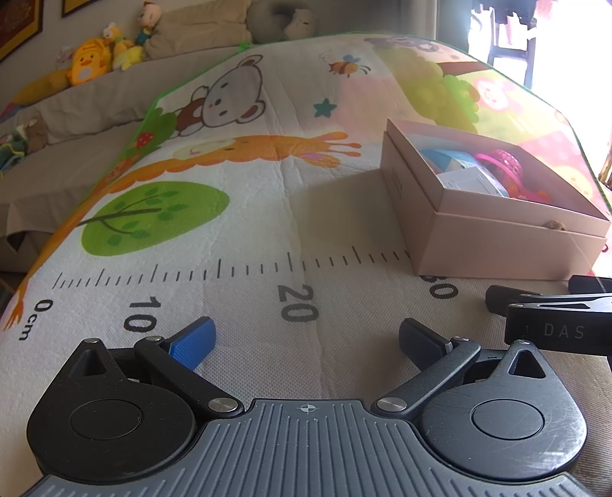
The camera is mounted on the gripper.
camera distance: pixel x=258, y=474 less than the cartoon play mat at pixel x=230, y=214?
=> Yes
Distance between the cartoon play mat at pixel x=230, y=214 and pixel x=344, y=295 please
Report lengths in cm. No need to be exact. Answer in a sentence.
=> Pixel x=344, y=295 lies at a distance from the cartoon play mat at pixel x=230, y=214 of about 14 centimeters.
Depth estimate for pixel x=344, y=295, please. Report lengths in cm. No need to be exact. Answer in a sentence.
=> The range from the camera to pixel x=344, y=295 is 18 centimeters.
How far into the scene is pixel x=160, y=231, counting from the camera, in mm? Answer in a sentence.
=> The camera is separated from pixel x=160, y=231 by 234 millimeters.
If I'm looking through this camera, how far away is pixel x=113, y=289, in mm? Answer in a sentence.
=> Pixel x=113, y=289 appears at a camera distance of 173 millimeters.
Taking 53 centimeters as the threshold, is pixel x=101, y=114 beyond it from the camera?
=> Yes
